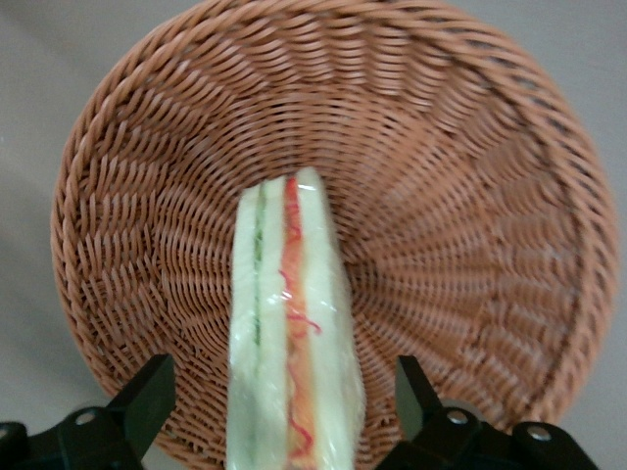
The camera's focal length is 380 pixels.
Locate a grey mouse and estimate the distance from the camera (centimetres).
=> Not in this picture.
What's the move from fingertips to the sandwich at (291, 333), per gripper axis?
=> Right by 0.2 cm; up by 1.2 cm; forward by 0.1 cm.
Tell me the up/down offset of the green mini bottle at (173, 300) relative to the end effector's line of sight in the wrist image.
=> Green mini bottle not visible.
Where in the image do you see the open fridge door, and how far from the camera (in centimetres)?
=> Open fridge door not visible.
